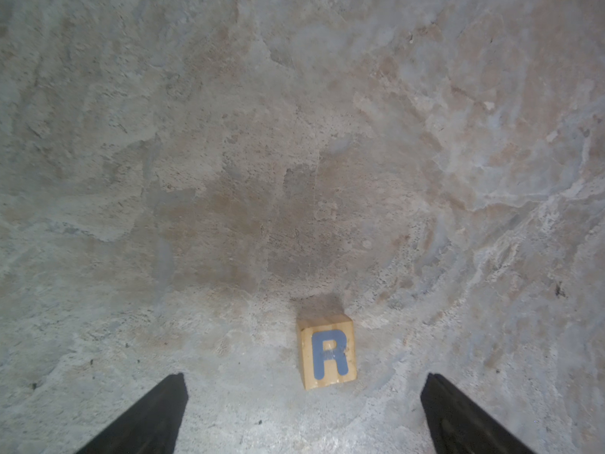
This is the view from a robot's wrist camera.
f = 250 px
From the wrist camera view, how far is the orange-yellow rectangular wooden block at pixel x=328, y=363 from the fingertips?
The gap is 4.4cm.
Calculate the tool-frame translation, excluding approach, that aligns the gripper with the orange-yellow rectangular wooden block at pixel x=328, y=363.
Shift 1.4cm right and 2.7cm down.
